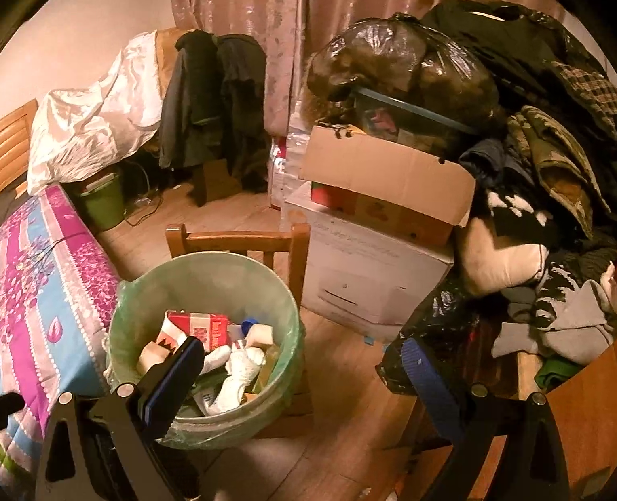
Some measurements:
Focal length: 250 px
Guess how far the spot at (262, 66) is from the lens. Measure in cm. Just the number.
Answer: 93.8
Compare the spot at (398, 434) with the spot at (198, 214): which one is closer to the camera?
Answer: spot at (398, 434)
Camera distance of the spot at (489, 198), in cm? Just the number.
Answer: 41.0
Can you tell how far the spot at (276, 175) is from the camera, in cm? Just the number.
Answer: 129.7
farther from camera: the spot at (284, 384) or the spot at (410, 363)?
Answer: spot at (284, 384)
The spot at (198, 214) from the spot at (262, 66), distance, in cm? Just the number.
Answer: 89.7
